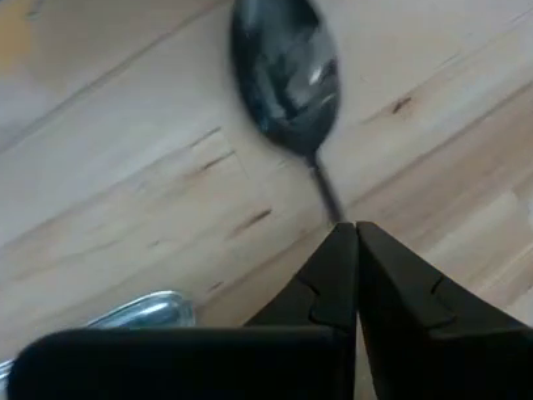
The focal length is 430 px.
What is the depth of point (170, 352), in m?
0.035
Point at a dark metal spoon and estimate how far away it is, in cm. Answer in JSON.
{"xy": [282, 41], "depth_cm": 15.3}
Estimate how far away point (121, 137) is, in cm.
15.1
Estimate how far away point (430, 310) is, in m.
0.063
